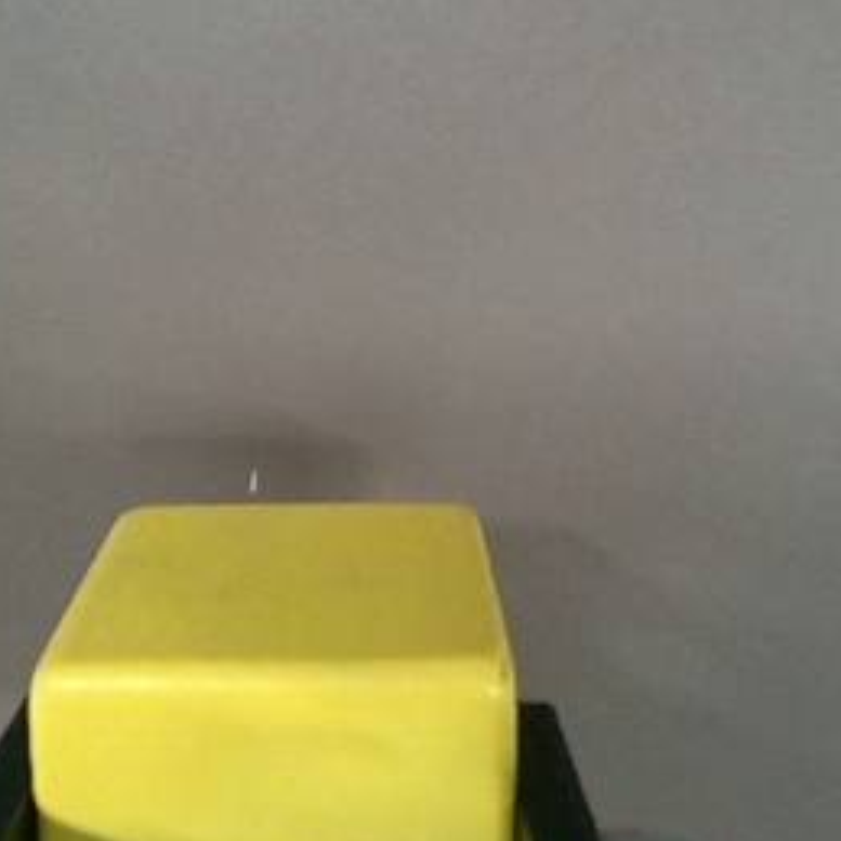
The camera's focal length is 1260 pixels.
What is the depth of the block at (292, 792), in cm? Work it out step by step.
Actual size ≈ 4.8 cm
Edges: (38, 802), (515, 785)
Apparent size = √((515 − 38)² + (802 − 785)²) = 477 px
Depth = focal length × actual size / apparent size = 1260 × 4.8 / 477 = 12.7 cm
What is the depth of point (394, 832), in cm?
12.7
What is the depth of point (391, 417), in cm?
20.2
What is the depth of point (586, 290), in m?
0.197
